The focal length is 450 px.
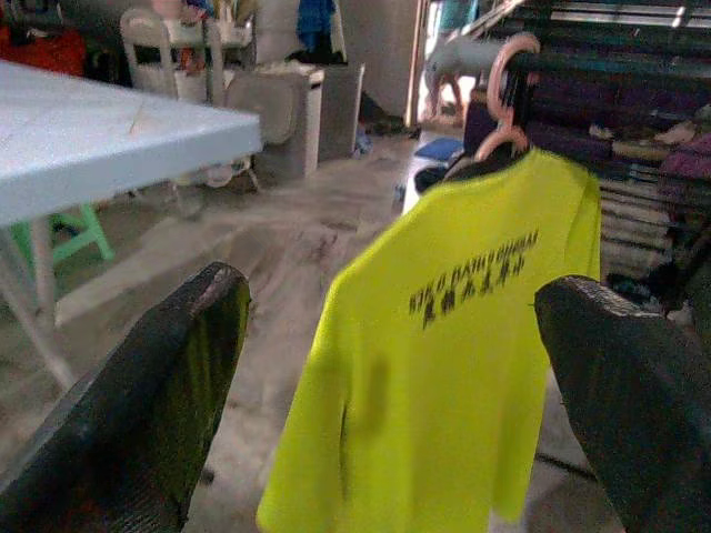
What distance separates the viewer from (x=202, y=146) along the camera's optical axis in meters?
0.50

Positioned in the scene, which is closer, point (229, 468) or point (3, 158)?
point (3, 158)

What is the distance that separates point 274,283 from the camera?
1.37 m

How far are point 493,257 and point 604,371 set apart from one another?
304 millimetres

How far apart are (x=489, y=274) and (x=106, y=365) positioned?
0.34 metres

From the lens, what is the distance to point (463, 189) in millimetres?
320

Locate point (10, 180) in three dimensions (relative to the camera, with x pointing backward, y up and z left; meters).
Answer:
(-0.367, 0.067, 0.283)

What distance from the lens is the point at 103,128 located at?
0.50 m

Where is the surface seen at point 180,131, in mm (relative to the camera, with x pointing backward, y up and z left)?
(-496, 144, 194)

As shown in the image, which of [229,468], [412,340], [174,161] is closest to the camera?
[412,340]

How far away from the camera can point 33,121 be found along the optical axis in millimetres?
515

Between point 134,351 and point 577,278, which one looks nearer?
point 134,351

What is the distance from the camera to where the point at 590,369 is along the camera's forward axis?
0.262 ft

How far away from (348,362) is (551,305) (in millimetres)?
210

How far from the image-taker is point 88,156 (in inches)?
16.44

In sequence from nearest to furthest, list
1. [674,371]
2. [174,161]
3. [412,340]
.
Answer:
[674,371]
[412,340]
[174,161]

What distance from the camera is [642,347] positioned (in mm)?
70

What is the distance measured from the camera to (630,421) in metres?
0.07

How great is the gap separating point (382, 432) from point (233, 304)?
0.929 ft

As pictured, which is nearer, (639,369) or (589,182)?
(639,369)

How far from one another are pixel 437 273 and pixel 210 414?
0.872 feet

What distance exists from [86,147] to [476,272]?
0.39m

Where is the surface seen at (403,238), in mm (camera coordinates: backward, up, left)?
(-298, 16, -32)
